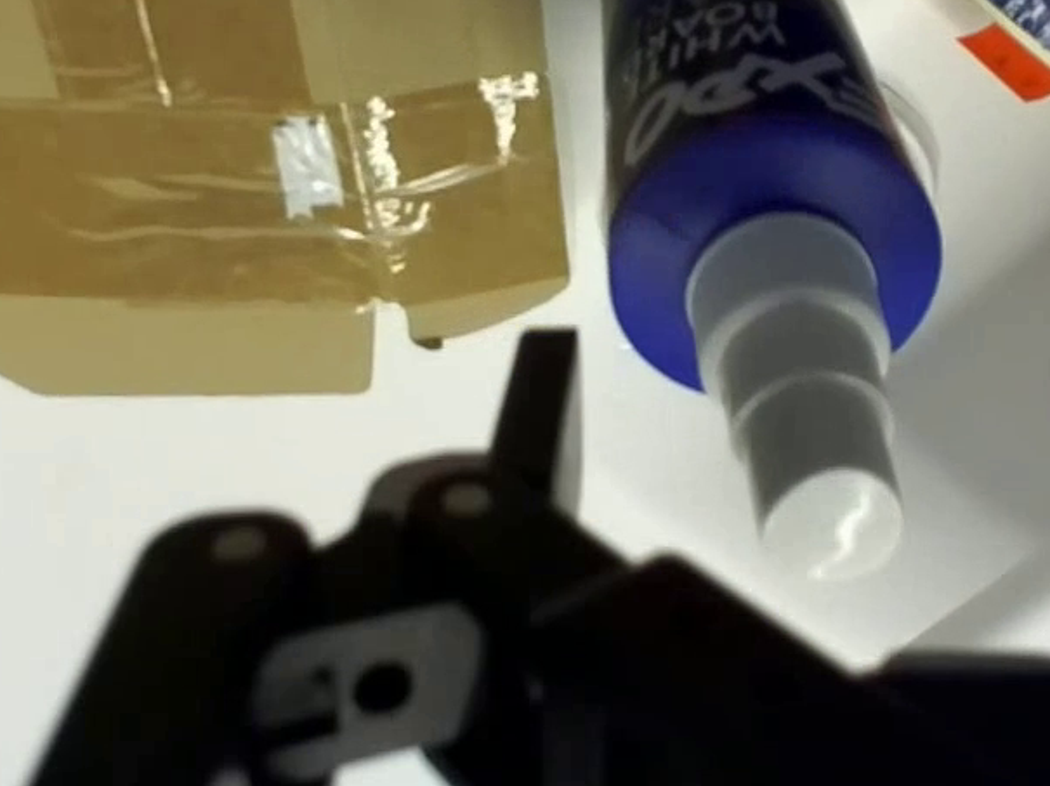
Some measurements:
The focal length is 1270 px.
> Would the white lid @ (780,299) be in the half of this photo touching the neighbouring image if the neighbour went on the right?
yes
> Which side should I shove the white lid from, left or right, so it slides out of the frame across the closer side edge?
left
